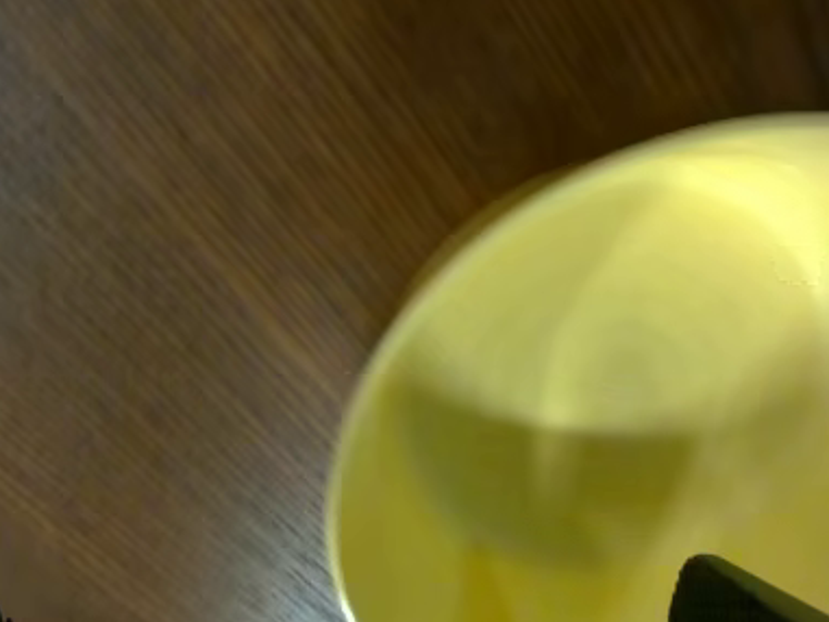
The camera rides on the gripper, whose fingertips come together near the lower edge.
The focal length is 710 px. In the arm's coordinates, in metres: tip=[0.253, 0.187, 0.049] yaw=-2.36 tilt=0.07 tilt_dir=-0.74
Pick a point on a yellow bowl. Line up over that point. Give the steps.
Yellow bowl: pixel (706, 366)
Going straight down, the gripper lands at: (338, 516)
Gap right in the picture ≈ 0.078 m
Gap up in the picture ≈ 0.007 m
Picture right, in the arm's axes = (cos(yaw), sin(yaw)) = (cos(-2.36), sin(-2.36)) = (-0.710, -0.704)
Picture up, in the arm's axes = (-sin(yaw), cos(yaw)) = (0.704, -0.710)
Move = gap right * picture right + gap up * picture up = 0.078 * (-0.710, -0.704) + 0.007 * (0.704, -0.710) = (-0.050, -0.060) m
Goal = tip + move = (0.253, 0.187) + (-0.050, -0.060) = (0.203, 0.127) m
Distance to move = sqrt((-0.050)^2 + (-0.060)^2) = 0.078 m
Already lined up (within 0.02 m)? 0.078 >= 0.02, so no
